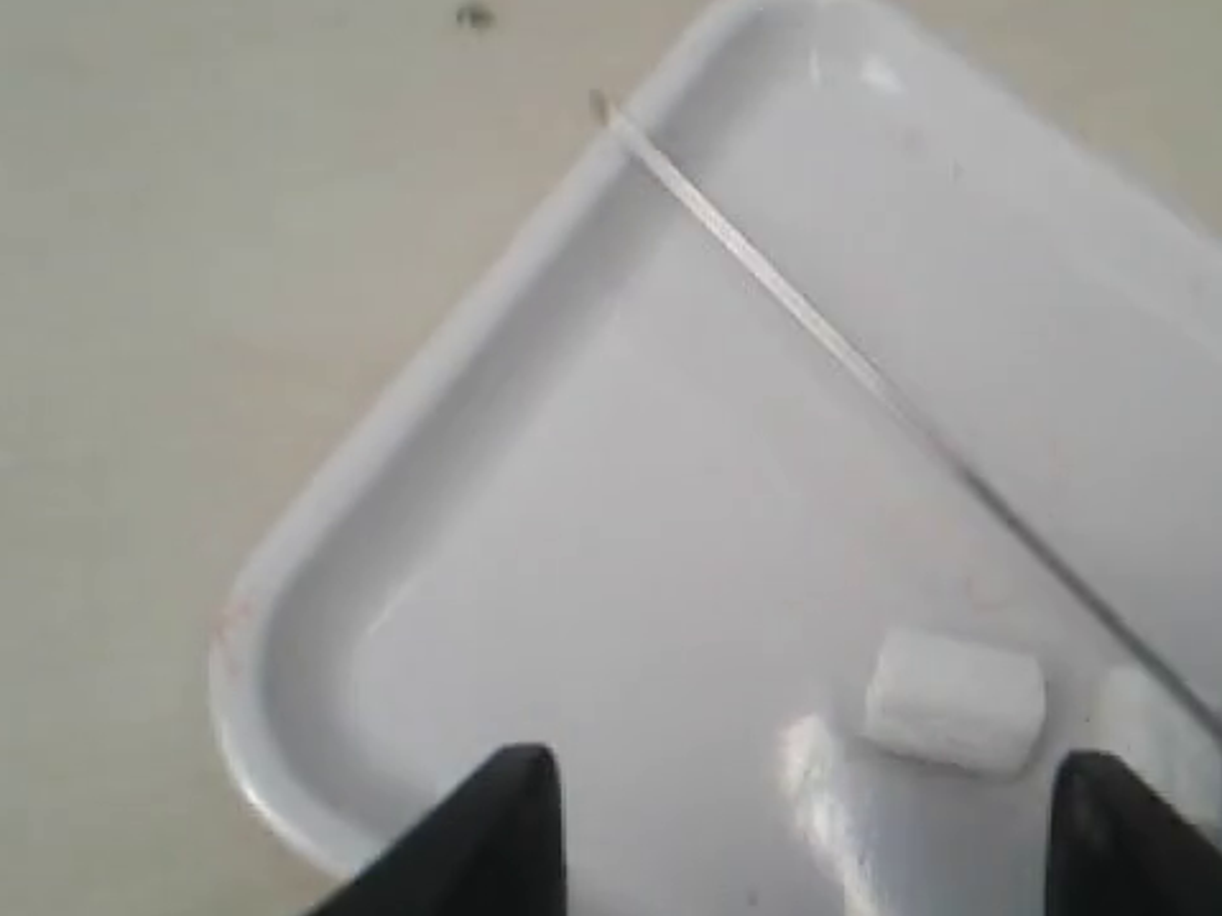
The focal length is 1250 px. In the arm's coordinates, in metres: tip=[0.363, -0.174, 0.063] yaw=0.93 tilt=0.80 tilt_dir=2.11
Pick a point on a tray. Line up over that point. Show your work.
Tray: at (618, 534)
Spot straight below the gripper: (621, 886)
Error right in the picture ≈ -0.003 m
Error up in the picture ≈ 0.055 m
Picture right, in the arm's axes = (cos(yaw), sin(yaw)) = (cos(0.93), sin(0.93)) = (0.598, 0.802)
Picture up, in the arm's axes = (-sin(yaw), cos(yaw)) = (-0.802, 0.598)
Move = error right * picture right + error up * picture up = -0.003 * (0.598, 0.802) + 0.055 * (-0.802, 0.598) = (-0.046, 0.030) m
Goal = tip + move = (0.363, -0.174) + (-0.046, 0.030) = (0.317, -0.144) m
Distance to move = sqrt((-0.046)^2 + 0.030^2) = 0.055 m
Lined up already (within 0.02 m)? 0.055 >= 0.02, so no
